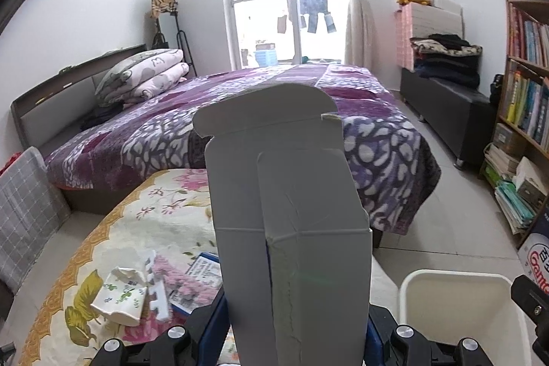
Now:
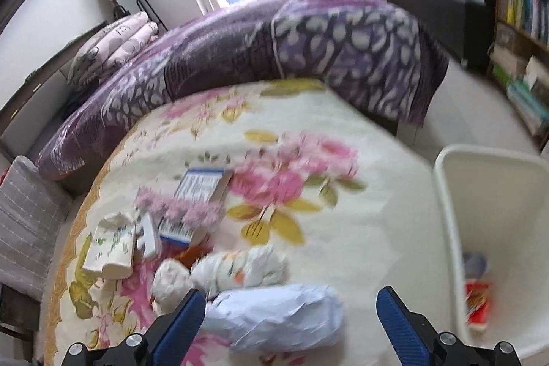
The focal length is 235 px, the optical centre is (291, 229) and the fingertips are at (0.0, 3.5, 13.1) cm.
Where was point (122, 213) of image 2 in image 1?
[137, 271]
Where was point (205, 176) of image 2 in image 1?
[216, 265]
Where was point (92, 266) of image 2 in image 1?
[101, 307]
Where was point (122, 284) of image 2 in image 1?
[124, 329]
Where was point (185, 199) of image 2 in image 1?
[197, 280]
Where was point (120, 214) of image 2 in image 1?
[134, 271]
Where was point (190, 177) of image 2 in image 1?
[202, 260]
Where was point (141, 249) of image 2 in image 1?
[153, 311]
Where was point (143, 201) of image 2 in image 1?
[159, 269]
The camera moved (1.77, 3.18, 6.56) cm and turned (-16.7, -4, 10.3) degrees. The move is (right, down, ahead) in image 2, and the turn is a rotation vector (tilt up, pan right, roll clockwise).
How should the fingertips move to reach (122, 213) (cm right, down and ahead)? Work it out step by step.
In image 1: (137, 271)
Lens distortion: too large to triangulate
Depth: about 23.6 cm
Right of the camera: about -20.9 cm
Down from the camera: about -1.9 cm
Offset = (right, down, depth) - fingertips = (-20.9, -1.9, 23.6) - (0.0, 3.5, 13.1) = (-20.9, -5.4, 10.5) cm
If I closed now, would that point be between the fingertips? no
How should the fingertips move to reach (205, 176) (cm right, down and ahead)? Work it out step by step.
In image 1: (216, 265)
Lens distortion: too large to triangulate
Depth: about 24.0 cm
Right of the camera: about -9.3 cm
Down from the camera: about -5.7 cm
Offset = (right, down, depth) - fingertips = (-9.3, -5.7, 24.0) - (0.0, 3.5, 13.1) = (-9.3, -9.2, 10.9) cm
If I closed now, would that point be between the fingertips? no
